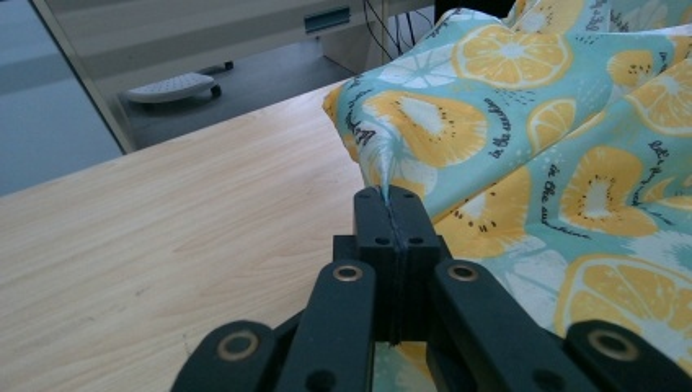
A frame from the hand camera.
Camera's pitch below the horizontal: 42°
